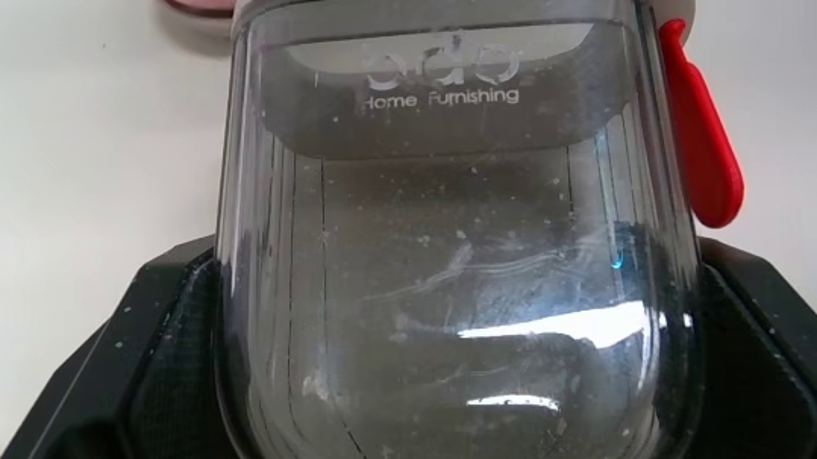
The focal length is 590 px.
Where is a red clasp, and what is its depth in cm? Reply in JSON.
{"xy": [702, 138], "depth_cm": 9.0}
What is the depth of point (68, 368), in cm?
6.2
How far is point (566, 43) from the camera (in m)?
0.084
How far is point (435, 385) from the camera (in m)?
0.074
